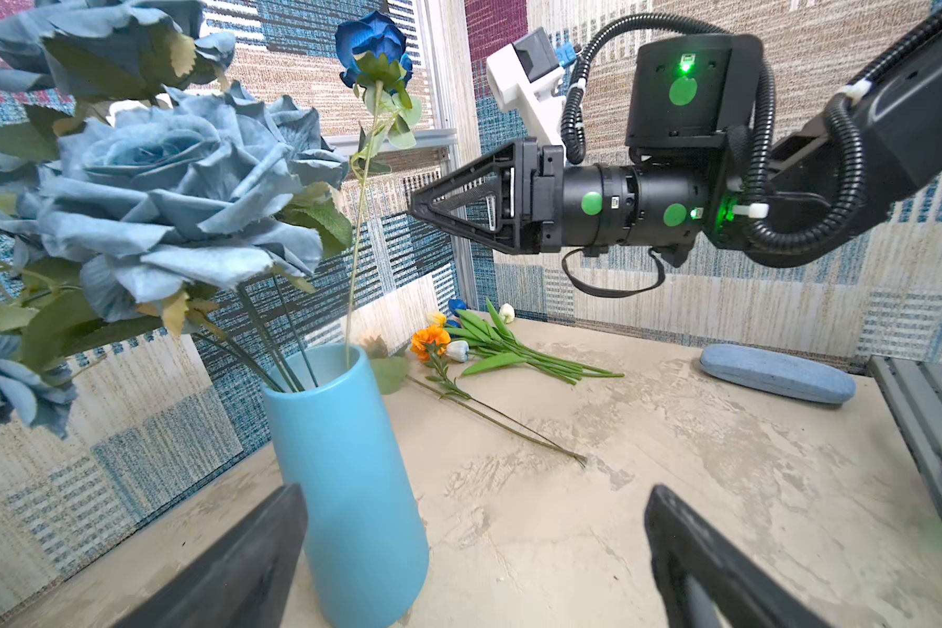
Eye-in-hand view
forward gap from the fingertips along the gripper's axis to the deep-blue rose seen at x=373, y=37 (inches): 9.3
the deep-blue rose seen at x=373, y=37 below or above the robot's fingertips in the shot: above
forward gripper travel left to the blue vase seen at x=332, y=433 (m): 0.115
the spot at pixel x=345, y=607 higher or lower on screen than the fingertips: lower
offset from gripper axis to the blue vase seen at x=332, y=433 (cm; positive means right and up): (-9.1, -9.1)
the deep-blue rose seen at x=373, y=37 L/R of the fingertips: left
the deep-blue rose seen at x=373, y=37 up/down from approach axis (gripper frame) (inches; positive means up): 5.2
